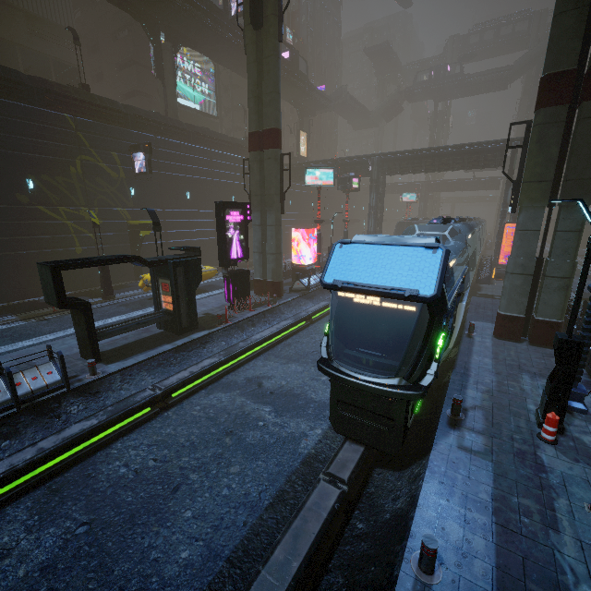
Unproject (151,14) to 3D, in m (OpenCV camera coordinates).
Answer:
(-13.09, -25.63, 26.94)

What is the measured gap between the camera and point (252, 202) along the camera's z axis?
18906 millimetres

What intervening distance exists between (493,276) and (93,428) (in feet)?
95.5

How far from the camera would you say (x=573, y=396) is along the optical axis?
8.30m

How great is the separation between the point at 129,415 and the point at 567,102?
717 inches

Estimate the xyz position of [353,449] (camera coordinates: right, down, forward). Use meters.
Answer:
(1.45, 3.86, 7.41)

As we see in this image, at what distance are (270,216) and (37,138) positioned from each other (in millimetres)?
15824

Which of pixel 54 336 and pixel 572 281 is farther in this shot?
pixel 54 336

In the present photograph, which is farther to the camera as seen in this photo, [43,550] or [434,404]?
[434,404]

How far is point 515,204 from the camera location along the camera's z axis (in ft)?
39.6

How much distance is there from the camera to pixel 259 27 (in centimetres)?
1600

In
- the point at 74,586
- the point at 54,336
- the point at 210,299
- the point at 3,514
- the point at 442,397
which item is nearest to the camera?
the point at 74,586

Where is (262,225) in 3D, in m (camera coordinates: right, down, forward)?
(-2.13, -4.52, 19.16)

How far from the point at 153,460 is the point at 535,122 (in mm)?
17181

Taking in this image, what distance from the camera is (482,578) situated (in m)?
4.46

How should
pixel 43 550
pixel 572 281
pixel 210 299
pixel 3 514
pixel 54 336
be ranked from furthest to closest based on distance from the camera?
pixel 210 299 > pixel 54 336 > pixel 572 281 > pixel 3 514 > pixel 43 550

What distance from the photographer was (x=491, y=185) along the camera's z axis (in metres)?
52.6

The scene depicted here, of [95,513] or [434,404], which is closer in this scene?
[95,513]

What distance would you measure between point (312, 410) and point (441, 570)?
575 cm

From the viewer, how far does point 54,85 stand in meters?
19.9

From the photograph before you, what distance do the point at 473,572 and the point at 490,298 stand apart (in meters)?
18.8

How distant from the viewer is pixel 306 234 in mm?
47906

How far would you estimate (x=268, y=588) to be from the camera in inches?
182
